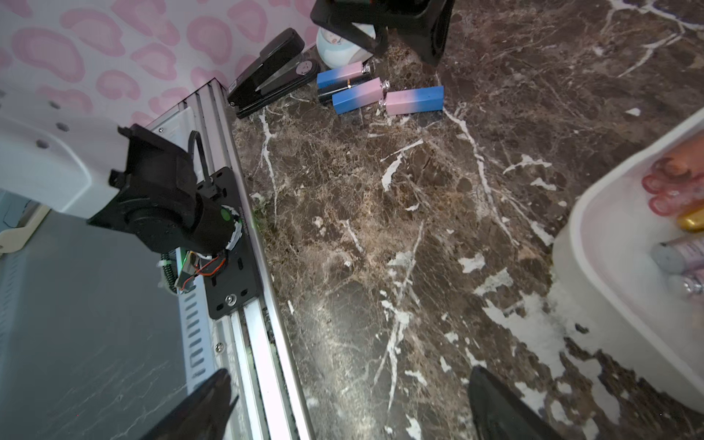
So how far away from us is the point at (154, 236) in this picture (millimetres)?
235 millimetres

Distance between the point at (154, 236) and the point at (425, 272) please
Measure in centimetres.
26.6 centimetres

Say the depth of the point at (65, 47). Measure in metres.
0.371 metres

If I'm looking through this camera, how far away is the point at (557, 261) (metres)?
0.211 metres

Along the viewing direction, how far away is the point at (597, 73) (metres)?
0.267 metres

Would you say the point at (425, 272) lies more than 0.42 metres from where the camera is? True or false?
false

